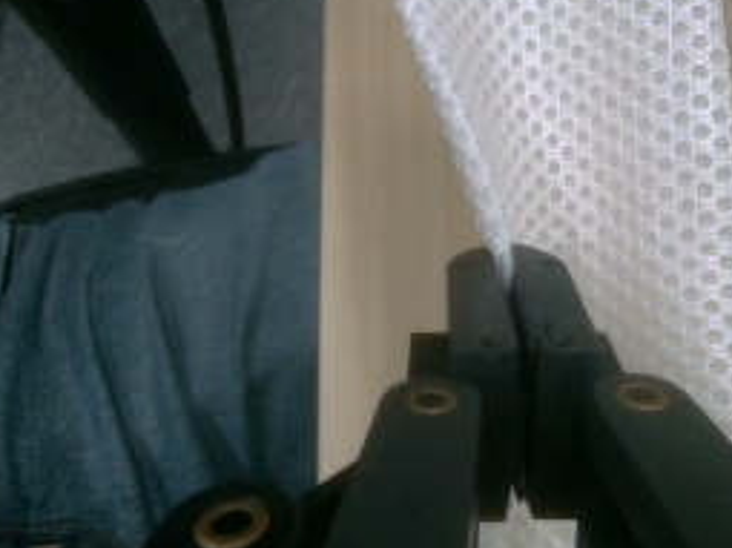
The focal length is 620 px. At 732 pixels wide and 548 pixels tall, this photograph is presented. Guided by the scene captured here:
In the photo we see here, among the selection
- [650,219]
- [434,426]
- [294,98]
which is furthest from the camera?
[294,98]

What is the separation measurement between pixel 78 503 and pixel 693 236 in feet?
0.74

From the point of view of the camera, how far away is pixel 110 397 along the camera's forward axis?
9.92 inches

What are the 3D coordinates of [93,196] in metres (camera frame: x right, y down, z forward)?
(-0.124, -0.036, 0.301)

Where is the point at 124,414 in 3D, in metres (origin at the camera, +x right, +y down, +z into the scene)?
(-0.090, 0.053, 0.251)

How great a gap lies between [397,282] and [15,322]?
6.53 inches

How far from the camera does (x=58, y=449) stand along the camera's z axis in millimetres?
248

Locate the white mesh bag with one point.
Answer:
(584, 84)

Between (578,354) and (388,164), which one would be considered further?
(388,164)

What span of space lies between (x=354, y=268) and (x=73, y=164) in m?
0.95

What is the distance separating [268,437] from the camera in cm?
24.4

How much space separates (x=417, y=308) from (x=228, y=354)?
0.301 ft

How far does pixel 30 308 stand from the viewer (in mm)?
271

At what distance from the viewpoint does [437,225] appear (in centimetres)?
20.1

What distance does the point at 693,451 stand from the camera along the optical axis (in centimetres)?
5.8

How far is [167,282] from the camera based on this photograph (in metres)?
0.26

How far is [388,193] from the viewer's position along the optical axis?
0.21 meters

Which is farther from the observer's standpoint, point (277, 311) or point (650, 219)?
point (277, 311)
